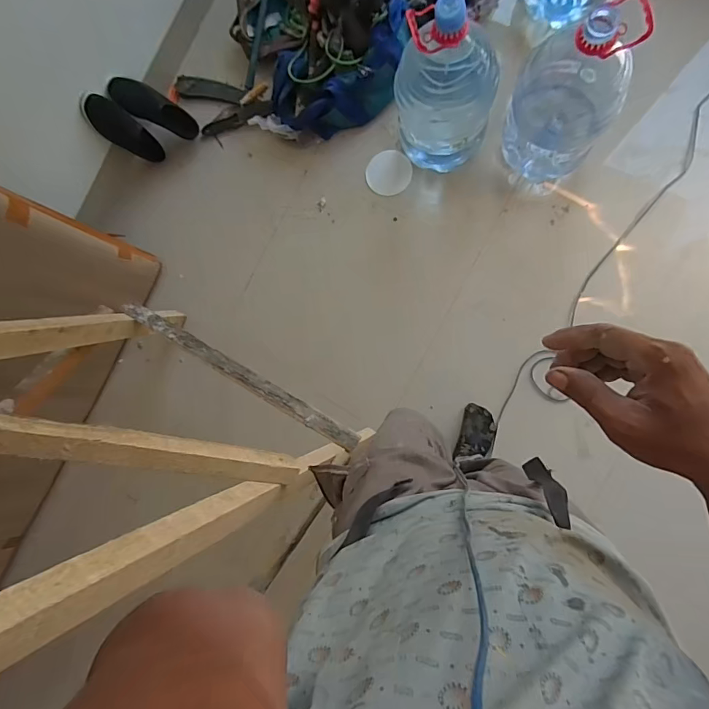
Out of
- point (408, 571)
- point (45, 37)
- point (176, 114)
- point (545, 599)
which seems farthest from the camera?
point (176, 114)

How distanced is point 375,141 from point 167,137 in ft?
2.196

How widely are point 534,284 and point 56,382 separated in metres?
1.252

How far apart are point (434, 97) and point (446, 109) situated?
0.176 feet

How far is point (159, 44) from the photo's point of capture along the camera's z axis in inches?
53.54

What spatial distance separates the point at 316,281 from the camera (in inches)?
54.34

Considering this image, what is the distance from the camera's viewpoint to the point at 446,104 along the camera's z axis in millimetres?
1034

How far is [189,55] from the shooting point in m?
1.415

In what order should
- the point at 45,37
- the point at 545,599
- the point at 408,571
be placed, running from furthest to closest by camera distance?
the point at 45,37 → the point at 408,571 → the point at 545,599

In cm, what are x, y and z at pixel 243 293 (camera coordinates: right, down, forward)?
(-35.8, -19.7, 139.4)

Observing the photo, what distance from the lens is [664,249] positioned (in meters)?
1.256

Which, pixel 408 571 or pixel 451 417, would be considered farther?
pixel 451 417

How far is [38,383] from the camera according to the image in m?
0.931

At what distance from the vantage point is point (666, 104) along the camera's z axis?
1.287 metres

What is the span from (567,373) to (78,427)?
1.782ft

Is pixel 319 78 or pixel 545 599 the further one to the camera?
pixel 319 78

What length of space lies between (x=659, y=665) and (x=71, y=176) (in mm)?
1597

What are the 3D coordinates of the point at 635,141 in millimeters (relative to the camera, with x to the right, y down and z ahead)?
(893, -677, 1368)

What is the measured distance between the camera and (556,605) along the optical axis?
26.4 centimetres

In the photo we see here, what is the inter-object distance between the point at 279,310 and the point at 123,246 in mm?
492

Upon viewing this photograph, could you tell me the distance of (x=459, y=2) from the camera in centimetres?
82.5

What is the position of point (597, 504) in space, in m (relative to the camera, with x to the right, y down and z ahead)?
(0.624, 0.384, 1.105)

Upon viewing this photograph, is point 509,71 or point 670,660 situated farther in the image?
point 509,71
